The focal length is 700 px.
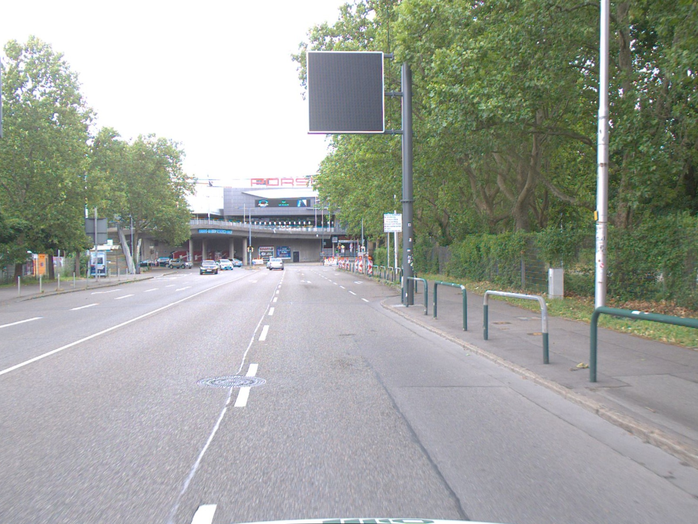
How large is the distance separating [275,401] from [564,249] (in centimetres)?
1755

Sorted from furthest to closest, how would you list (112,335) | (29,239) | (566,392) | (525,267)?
(29,239) > (525,267) > (112,335) > (566,392)

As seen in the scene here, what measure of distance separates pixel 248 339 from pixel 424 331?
4.03m

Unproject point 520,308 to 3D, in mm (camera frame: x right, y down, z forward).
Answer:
(4759, 1239, 19597)

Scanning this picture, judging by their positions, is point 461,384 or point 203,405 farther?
point 461,384

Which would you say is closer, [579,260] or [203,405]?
[203,405]

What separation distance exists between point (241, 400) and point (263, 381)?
3.63 feet

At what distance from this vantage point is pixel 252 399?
305 inches

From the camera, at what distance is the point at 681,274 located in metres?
18.5

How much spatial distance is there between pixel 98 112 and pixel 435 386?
41.5 meters

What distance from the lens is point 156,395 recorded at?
8.02m

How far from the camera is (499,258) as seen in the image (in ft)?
99.8

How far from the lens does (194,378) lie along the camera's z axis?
901 cm

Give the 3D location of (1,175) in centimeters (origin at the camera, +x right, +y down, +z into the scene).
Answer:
(-1962, -464, 3955)

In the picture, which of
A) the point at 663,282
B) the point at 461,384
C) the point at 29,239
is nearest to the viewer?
the point at 461,384

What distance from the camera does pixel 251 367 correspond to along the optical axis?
9994 mm

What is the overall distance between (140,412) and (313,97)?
1603 centimetres

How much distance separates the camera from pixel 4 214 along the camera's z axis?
35.5m

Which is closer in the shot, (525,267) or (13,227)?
(525,267)

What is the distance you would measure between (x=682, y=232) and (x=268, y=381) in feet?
45.2

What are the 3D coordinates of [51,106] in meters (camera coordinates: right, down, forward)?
(-17.18, -8.55, 40.50)

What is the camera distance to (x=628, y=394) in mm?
7717

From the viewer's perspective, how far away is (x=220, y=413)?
23.2 feet
